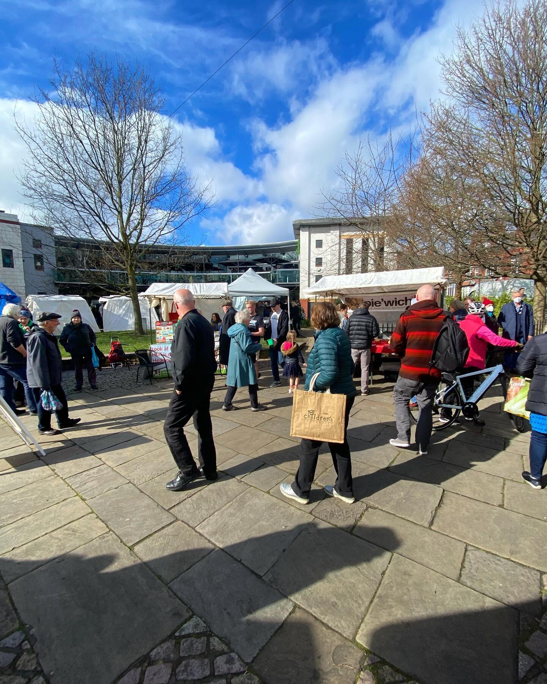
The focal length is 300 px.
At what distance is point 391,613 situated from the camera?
163 cm

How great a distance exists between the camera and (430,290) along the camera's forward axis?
338 cm

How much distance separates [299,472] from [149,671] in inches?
58.0

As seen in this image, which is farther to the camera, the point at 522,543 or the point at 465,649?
the point at 522,543

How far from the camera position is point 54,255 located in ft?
59.9

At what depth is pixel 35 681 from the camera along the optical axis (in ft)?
4.58

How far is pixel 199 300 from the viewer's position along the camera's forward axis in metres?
14.3

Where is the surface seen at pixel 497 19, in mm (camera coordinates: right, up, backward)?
(5532, 7976, -7379)

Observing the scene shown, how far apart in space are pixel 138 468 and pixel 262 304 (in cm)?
1565

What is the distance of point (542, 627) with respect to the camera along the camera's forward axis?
61.1 inches

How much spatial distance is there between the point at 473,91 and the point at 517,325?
638cm

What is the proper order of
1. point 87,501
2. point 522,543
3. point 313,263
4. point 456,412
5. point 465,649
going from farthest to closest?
point 313,263 → point 456,412 → point 87,501 → point 522,543 → point 465,649

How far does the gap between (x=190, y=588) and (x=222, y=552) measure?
30cm

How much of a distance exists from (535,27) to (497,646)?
11600 mm

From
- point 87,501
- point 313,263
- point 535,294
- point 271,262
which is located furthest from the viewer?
point 271,262

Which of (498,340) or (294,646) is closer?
(294,646)

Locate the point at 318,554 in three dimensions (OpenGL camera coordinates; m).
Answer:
(0.31, -1.45, -2.03)

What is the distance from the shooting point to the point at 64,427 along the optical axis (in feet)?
14.6

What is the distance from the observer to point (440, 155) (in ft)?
28.2

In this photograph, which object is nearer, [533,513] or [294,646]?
[294,646]

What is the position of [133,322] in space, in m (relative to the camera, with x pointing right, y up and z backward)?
(-10.81, 1.51, -22.97)

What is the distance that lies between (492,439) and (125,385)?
710 centimetres

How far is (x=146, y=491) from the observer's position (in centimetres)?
284
